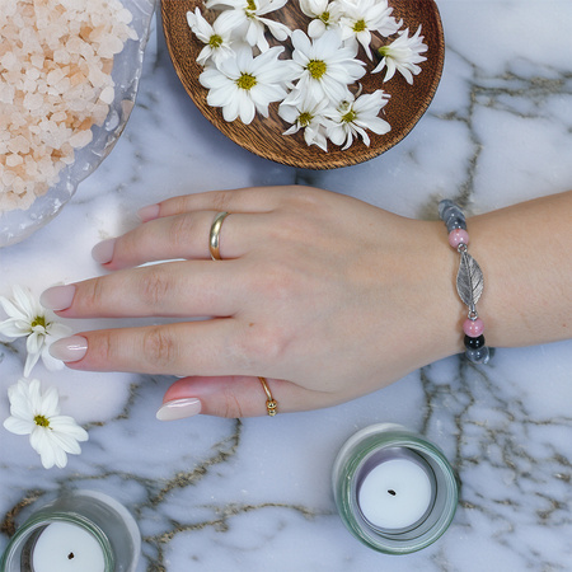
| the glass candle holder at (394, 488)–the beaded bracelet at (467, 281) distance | 104 millimetres |
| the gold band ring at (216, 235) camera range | 450 millimetres |
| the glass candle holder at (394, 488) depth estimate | 472 millimetres |
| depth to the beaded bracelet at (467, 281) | 451 millimetres |
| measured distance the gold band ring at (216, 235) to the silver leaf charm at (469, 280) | 115 millimetres |
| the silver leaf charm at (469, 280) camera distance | 451 millimetres |
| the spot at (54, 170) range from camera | 452 millimetres |
